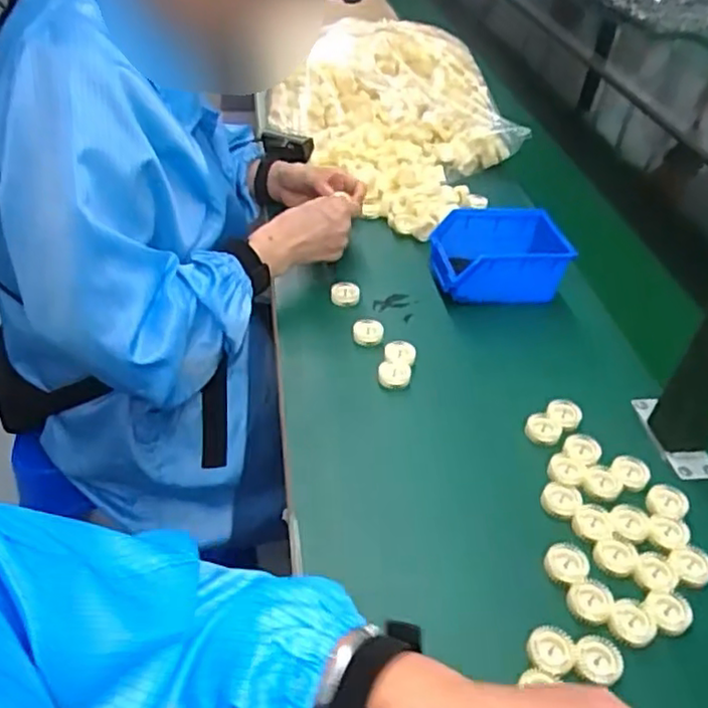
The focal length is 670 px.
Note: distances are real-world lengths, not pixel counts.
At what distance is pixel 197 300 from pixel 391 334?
0.202 meters

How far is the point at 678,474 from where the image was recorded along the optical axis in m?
0.606

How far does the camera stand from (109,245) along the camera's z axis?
597mm

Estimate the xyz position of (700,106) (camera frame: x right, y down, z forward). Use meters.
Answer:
(1.305, -0.934, 2.513)

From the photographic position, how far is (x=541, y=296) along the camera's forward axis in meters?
0.768

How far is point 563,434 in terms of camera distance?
0.616m

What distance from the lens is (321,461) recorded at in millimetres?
649

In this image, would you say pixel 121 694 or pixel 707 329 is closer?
pixel 121 694

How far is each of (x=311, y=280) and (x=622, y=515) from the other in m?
0.435

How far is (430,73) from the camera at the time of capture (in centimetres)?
113.8

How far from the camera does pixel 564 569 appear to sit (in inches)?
20.07

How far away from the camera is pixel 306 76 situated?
1039 millimetres

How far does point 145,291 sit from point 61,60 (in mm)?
207

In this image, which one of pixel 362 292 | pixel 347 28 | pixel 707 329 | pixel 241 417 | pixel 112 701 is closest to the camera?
pixel 112 701

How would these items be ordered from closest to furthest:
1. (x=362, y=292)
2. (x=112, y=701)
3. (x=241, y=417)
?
(x=112, y=701), (x=362, y=292), (x=241, y=417)

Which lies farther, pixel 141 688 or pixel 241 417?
pixel 241 417

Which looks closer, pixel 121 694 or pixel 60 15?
pixel 121 694

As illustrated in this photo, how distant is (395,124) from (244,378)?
1.530 ft

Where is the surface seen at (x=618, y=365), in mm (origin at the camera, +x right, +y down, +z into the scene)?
(283, 12, 712)

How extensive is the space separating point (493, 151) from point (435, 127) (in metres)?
0.098

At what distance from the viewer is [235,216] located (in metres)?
0.706

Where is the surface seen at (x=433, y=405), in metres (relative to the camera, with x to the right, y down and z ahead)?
(0.078, 0.050, 0.647)

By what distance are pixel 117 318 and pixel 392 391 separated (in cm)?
27.0
